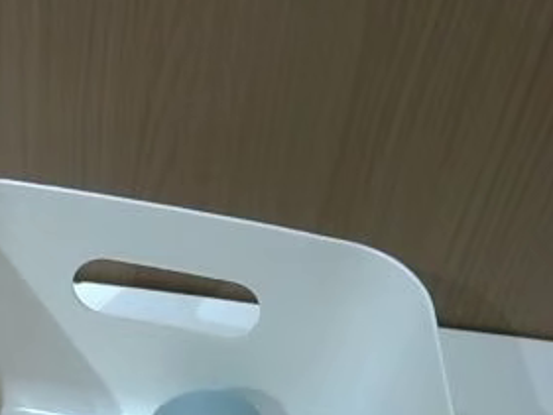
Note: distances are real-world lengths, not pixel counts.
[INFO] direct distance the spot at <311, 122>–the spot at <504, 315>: 169 mm.
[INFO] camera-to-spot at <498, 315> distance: 451 mm.
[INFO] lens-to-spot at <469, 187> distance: 399 mm.
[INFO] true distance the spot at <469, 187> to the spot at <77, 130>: 195 mm.
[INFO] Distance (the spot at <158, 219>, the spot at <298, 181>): 109 mm.
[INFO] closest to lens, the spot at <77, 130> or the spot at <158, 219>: The spot at <158, 219>.
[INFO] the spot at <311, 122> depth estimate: 375 mm.
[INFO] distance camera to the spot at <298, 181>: 395 mm.
